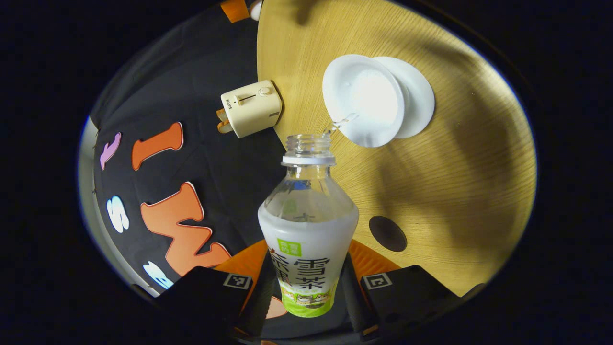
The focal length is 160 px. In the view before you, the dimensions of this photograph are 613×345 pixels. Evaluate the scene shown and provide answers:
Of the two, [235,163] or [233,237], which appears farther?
[235,163]

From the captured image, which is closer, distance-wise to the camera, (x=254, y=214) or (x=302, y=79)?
(x=302, y=79)

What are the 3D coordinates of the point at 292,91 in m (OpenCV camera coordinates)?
(-0.029, -0.204, 0.279)

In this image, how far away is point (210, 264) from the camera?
1.230 feet

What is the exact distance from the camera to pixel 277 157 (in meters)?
0.574

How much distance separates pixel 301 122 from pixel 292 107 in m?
0.048

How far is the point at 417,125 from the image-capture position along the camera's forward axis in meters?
0.107

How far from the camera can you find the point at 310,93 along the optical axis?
0.231 meters

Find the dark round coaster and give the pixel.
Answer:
(388, 233)

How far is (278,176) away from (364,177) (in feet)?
1.229

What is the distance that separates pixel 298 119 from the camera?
0.346 metres

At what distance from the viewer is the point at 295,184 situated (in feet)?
0.283

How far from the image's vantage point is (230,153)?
1.668 feet

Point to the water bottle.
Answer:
(309, 230)

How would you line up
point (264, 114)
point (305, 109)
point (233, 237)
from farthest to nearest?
point (233, 237)
point (264, 114)
point (305, 109)

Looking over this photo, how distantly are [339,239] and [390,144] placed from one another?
0.453 feet

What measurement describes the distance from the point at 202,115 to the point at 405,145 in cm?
67.5

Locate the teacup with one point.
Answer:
(364, 105)

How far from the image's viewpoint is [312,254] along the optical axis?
0.075m

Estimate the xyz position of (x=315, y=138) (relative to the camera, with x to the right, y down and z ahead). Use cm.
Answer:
(0.5, -2.4, 8.2)
